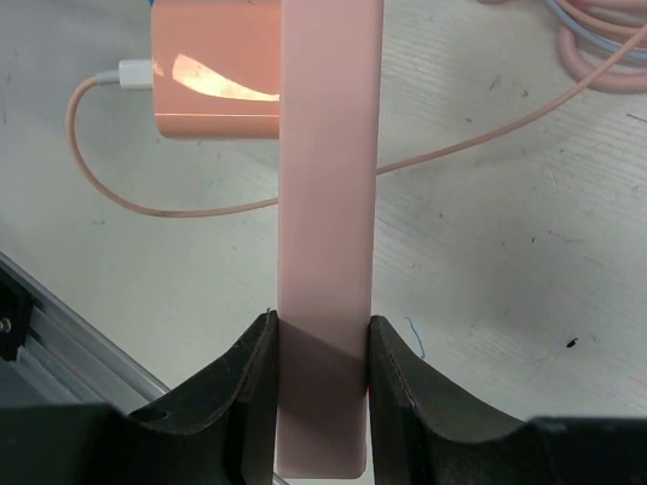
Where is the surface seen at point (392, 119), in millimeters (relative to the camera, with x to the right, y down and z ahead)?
(36, -65, 253)

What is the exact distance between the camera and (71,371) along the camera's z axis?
0.40 meters

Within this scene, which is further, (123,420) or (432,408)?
(432,408)

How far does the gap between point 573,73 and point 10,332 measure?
46.2 cm

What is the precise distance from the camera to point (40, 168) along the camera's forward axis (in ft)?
1.30

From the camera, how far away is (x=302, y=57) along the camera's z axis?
0.399ft

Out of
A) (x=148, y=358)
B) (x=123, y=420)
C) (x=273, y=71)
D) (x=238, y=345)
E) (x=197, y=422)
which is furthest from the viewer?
(x=148, y=358)

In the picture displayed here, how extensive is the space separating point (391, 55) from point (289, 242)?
0.534 ft

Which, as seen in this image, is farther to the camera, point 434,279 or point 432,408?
point 434,279

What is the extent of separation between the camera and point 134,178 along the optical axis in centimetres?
34.6

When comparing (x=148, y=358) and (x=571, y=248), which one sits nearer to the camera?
(x=571, y=248)

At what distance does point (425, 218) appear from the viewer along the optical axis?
249mm

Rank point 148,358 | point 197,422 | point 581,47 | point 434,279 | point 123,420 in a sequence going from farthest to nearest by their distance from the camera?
point 148,358 > point 434,279 > point 581,47 > point 197,422 > point 123,420

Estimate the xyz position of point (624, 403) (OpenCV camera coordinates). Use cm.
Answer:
(13.8, 7.4, 21.1)

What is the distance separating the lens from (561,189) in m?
0.22

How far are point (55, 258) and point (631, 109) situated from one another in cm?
41.3

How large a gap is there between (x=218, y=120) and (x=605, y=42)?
0.559 feet

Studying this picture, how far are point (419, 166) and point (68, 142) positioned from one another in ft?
0.91

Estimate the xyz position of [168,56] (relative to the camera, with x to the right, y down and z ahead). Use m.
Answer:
(-0.044, -0.053, 0.138)

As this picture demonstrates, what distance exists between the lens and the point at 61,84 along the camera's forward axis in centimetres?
37.6

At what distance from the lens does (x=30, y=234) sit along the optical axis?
0.41m

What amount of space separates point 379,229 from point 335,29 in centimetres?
15.1

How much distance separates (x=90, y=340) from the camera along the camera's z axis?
15.06 inches
